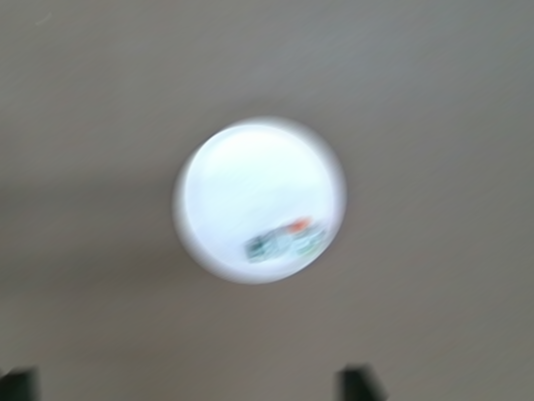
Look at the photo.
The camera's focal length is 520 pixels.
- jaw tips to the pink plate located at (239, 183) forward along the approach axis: 441 millimetres
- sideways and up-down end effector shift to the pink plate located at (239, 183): 35 millimetres to the right, 18 millimetres up
